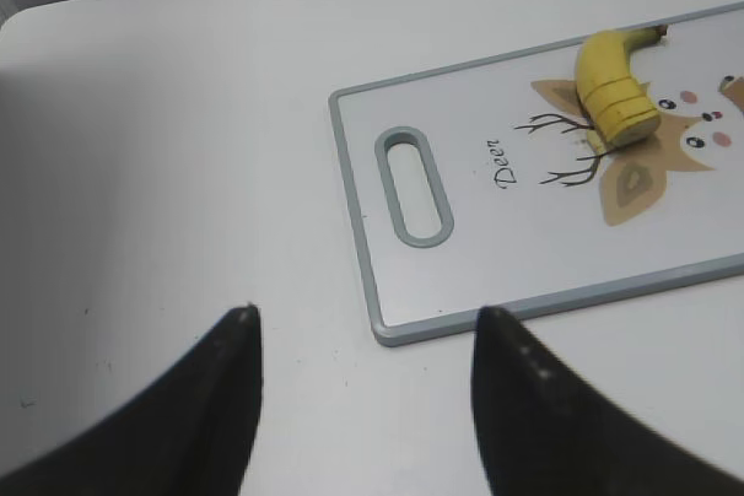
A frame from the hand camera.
how far r the fingers from the slot handle located at [413, 187]
A rough figure will do. Reply in plain English.
I'd put it at 31 cm.
